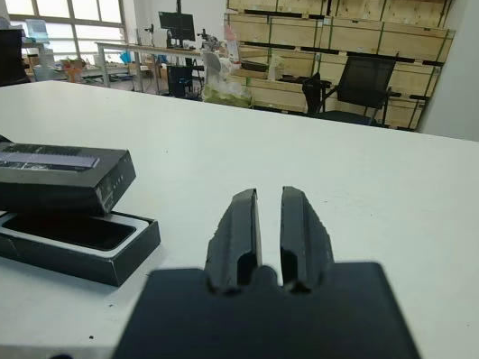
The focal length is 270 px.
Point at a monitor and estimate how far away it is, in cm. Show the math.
Pixel: (173, 22)
Edges: (161, 24), (193, 28)
Span in the image = √((193 - 161)² + (28 - 24)²) = 32 px
True span ≈ 41.7 cm
Distance from the camera = focal length × true span / span in the image = 270 × 41.7 / 32 = 351.8 cm
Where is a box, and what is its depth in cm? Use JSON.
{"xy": [95, 249], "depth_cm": 16.6}
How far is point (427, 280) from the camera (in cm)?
20.2
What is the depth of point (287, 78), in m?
2.908
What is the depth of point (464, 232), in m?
0.270
